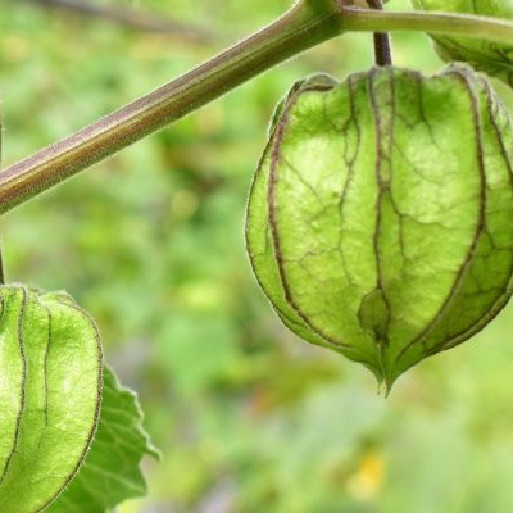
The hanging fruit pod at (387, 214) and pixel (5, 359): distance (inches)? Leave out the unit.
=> 1.8
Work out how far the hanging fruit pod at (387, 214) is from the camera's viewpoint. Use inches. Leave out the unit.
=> 8.0
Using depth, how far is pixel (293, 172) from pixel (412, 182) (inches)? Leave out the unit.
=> 0.5
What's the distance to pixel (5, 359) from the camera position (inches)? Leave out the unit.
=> 8.1
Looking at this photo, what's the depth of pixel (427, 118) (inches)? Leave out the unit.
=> 8.1
